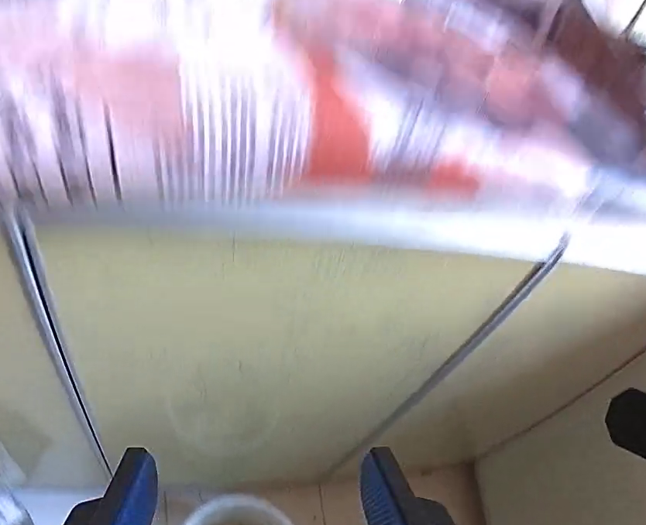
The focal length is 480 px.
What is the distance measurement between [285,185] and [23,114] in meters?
0.101

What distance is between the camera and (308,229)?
0.233 m

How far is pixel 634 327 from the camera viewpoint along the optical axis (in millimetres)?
445

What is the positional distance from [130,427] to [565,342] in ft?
1.419

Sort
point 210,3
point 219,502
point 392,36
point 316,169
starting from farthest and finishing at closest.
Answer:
point 219,502, point 392,36, point 210,3, point 316,169

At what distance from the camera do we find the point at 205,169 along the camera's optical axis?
165mm

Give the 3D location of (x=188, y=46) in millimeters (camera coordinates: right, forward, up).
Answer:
(-53, 183, 93)

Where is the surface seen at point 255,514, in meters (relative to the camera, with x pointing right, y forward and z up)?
(-0.084, 0.573, -0.335)

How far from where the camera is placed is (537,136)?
22.5 centimetres

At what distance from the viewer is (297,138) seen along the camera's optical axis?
0.561 feet

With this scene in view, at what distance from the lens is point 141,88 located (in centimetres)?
15.6

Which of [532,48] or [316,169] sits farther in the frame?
[532,48]

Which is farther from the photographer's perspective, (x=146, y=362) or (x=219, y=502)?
(x=219, y=502)

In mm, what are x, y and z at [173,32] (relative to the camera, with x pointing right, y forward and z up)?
(-62, 189, 105)

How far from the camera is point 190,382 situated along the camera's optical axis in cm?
34.1

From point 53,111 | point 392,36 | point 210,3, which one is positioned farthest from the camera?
point 392,36

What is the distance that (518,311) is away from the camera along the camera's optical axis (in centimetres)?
36.2

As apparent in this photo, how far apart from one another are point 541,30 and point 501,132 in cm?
27.1

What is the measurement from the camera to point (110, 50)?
0.556 feet

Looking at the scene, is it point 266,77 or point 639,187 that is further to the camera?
point 639,187

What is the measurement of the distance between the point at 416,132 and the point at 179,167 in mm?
94

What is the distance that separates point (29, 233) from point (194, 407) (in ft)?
0.792

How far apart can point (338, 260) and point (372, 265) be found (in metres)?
0.024
